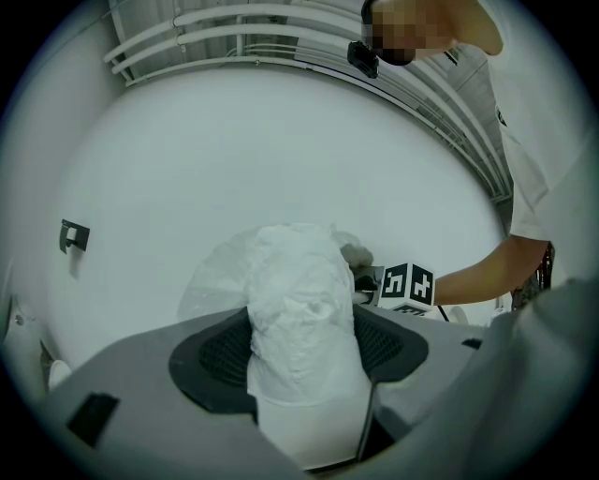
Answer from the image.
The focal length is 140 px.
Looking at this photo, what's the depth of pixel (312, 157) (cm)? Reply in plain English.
It's roughly 48.9 cm from the lens.

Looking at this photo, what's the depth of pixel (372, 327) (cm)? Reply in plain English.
It's roughly 7.6 cm from the lens.

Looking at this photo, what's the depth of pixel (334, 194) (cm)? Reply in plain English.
It's roughly 46.8 cm from the lens.

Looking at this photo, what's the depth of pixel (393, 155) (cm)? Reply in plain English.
It's roughly 61.0 cm from the lens.

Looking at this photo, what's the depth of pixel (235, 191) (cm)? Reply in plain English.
It's roughly 40.3 cm from the lens.

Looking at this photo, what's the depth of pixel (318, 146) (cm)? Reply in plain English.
It's roughly 51.2 cm from the lens.

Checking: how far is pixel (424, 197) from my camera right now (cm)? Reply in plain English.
The camera is 58.5 cm from pixel (424, 197).

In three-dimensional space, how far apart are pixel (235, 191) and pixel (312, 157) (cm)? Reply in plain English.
About 30.5 cm apart.

